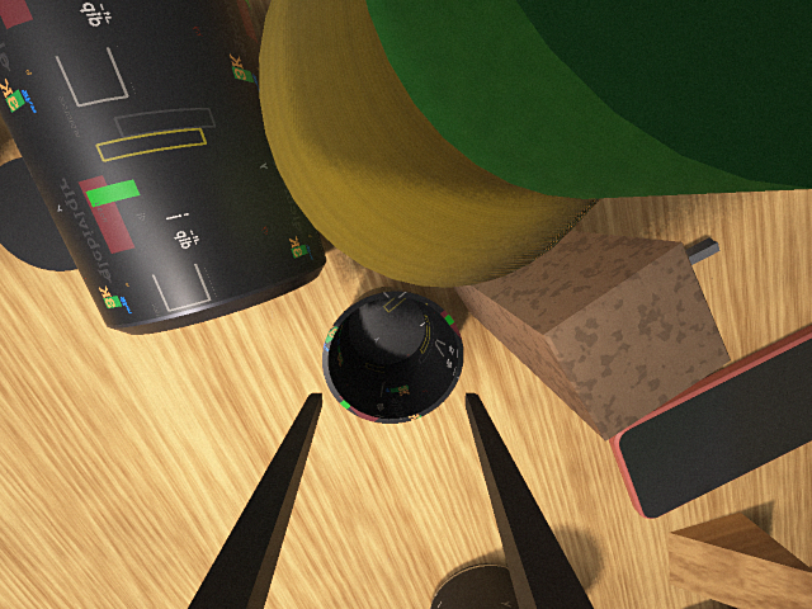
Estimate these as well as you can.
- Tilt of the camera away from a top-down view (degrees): 16
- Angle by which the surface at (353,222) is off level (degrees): 64
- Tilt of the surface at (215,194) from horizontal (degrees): 31
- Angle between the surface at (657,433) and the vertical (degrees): 90
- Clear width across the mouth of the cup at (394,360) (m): 0.051
